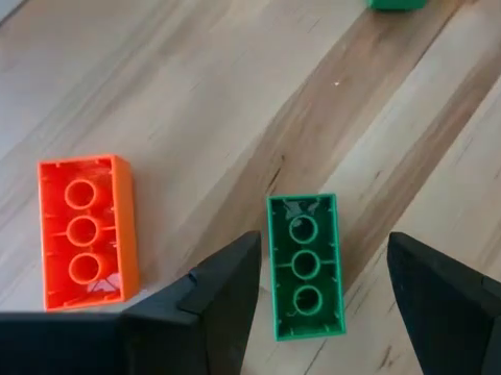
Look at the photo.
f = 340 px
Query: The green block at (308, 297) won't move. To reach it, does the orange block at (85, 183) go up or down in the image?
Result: down
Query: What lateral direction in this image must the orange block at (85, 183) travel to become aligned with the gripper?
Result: right
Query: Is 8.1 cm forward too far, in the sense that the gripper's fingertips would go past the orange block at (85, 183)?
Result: yes
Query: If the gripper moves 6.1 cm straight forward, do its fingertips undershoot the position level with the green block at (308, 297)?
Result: no
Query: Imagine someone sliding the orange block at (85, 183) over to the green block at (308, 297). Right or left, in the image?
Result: right
